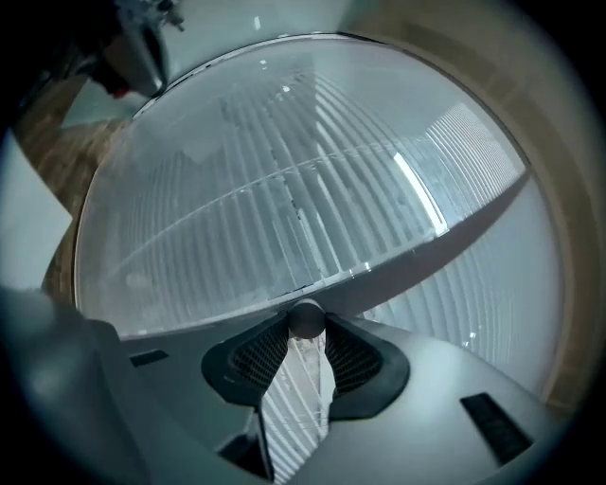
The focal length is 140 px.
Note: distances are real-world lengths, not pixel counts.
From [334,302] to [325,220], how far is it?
80 millimetres

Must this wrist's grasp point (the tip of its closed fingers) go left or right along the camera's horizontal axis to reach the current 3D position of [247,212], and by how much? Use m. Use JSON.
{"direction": "left", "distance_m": 0.058}

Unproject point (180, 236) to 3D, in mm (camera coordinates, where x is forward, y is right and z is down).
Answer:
(158, -167, -6)

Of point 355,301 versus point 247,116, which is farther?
point 247,116

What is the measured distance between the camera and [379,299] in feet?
0.352

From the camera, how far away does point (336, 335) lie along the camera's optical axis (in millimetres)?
87

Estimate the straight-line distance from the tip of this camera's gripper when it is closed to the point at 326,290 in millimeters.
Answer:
28

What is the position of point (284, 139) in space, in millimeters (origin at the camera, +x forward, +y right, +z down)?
(180, -28, -145)

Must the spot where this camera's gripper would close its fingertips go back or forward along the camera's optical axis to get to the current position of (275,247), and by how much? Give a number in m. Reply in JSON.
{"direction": "forward", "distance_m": 0.035}

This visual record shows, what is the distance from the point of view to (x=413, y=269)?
0.361 ft

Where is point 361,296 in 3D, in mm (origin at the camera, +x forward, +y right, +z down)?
(109, 47, 46)

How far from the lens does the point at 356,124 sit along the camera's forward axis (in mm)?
183

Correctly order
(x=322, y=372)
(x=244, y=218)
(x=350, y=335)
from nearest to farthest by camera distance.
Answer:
(x=350, y=335), (x=322, y=372), (x=244, y=218)

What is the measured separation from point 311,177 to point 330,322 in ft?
0.486

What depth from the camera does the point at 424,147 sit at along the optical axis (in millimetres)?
164

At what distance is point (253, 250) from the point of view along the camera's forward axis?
0.143 meters

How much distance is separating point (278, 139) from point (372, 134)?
143 millimetres

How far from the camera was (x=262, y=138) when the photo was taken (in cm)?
18.3

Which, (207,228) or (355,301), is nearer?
(355,301)

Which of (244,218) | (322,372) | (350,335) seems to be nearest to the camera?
(350,335)

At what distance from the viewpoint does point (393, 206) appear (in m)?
0.143

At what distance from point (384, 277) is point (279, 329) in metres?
0.095

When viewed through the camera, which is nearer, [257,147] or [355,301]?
[355,301]

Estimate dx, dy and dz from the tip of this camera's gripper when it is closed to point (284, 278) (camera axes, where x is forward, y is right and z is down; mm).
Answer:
(26, -12, -17)

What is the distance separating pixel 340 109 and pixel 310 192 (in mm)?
190

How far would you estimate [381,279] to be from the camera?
111 millimetres

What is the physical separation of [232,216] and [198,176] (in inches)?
4.20
